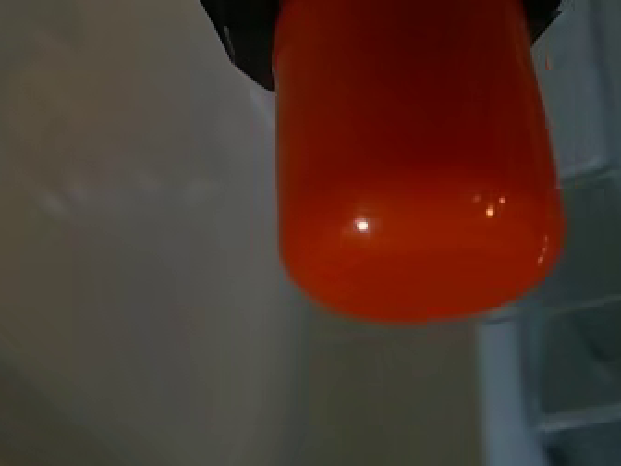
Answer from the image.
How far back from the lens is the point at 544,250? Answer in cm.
6.2 cm
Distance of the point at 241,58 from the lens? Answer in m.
0.080 m
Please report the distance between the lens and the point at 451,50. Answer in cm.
6.0 cm
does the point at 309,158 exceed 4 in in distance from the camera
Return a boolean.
false
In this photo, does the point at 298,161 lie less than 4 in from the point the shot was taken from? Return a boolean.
true
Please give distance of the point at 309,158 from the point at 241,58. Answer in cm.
2.2 cm
